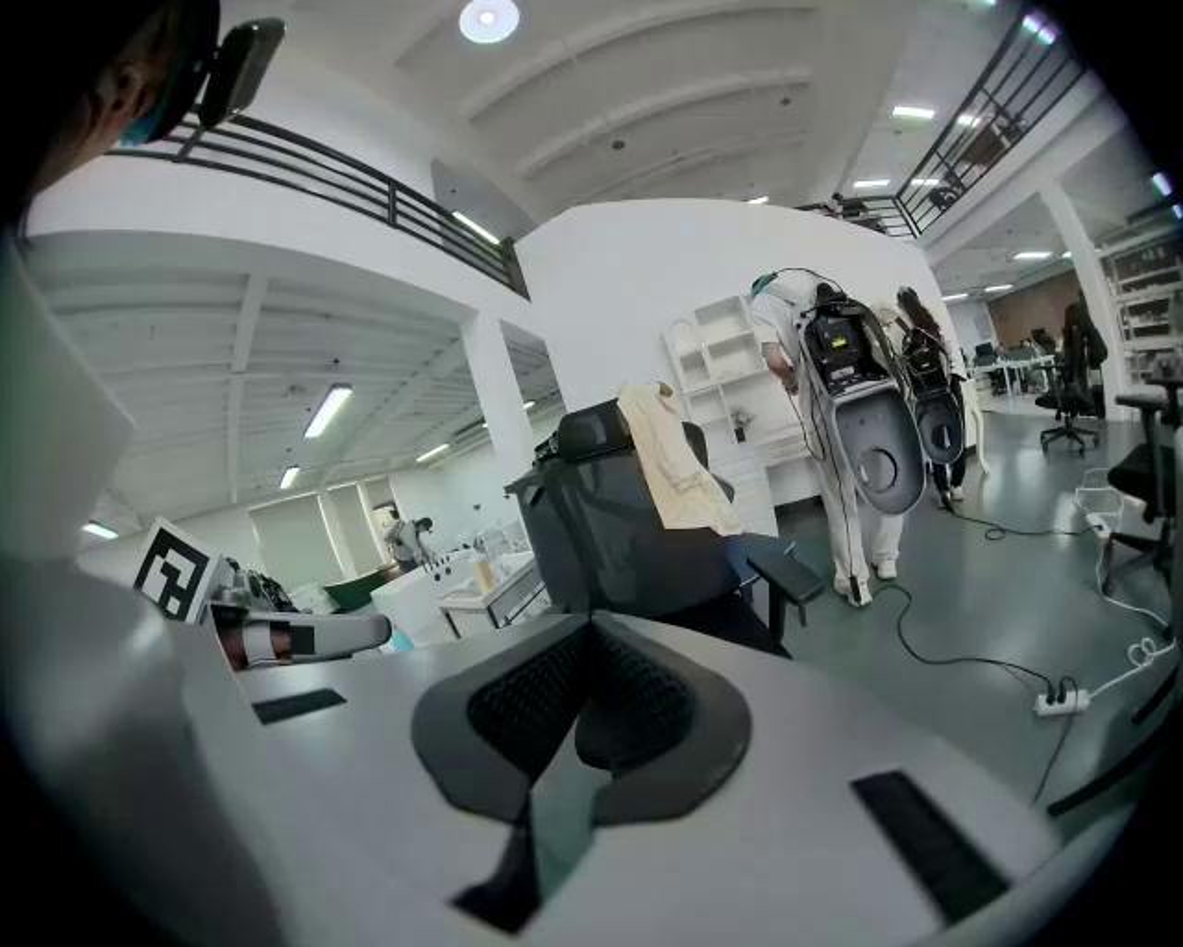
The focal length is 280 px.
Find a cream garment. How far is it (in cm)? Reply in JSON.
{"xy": [688, 498], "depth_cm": 77.3}
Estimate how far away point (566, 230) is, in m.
2.411
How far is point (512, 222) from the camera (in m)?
3.306
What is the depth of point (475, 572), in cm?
141.8
